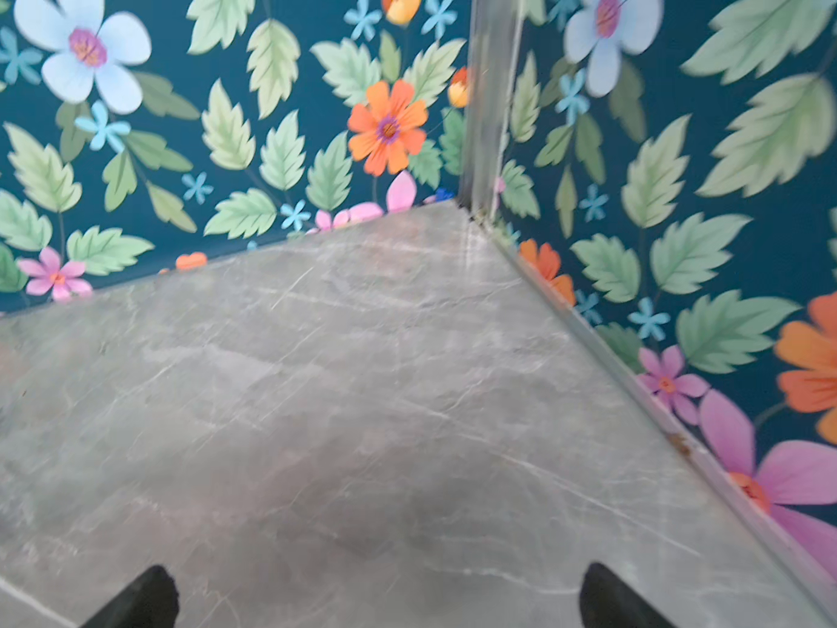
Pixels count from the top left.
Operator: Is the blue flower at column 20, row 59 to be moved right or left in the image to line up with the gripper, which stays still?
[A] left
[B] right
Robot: [B] right
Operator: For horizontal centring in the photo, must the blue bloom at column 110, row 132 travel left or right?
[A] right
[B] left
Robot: [A] right
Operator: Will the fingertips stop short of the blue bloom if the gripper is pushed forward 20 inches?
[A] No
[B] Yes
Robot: [A] No
